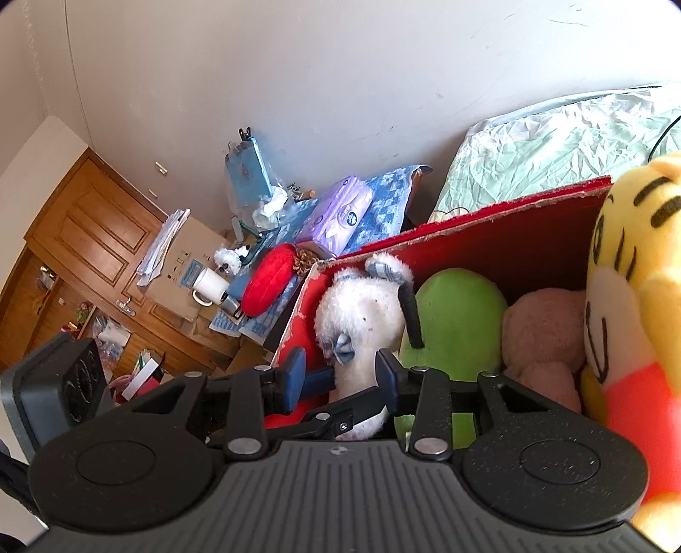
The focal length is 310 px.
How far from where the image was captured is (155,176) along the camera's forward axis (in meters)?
1.605

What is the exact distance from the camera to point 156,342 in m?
2.159

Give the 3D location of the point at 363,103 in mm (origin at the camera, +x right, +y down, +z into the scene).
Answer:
(47, -366, 601)

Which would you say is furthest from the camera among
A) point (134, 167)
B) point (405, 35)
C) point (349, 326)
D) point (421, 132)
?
point (134, 167)

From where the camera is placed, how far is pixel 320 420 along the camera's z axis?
0.482 feet

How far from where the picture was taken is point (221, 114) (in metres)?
0.842

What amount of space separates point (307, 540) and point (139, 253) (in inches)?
103.19

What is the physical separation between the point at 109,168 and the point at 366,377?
266.9 centimetres

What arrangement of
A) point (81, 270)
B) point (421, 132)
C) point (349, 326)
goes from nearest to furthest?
point (349, 326) → point (421, 132) → point (81, 270)

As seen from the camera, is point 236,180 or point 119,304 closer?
point 236,180

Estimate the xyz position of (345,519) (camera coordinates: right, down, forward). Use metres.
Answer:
(0.001, 0.037, 0.038)

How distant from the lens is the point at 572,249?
15.7 cm

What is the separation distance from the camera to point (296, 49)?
538 millimetres

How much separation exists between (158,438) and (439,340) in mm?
159

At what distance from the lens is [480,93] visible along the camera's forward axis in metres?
0.447

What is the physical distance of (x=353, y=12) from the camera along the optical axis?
1.359 feet

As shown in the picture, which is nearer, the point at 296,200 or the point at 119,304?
the point at 296,200

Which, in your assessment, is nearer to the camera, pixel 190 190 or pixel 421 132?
pixel 421 132

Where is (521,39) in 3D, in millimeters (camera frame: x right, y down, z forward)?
(271, -357, 319)

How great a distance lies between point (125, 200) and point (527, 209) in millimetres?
2662

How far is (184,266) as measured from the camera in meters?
1.104

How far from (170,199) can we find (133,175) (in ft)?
1.397

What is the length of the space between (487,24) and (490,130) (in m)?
0.186
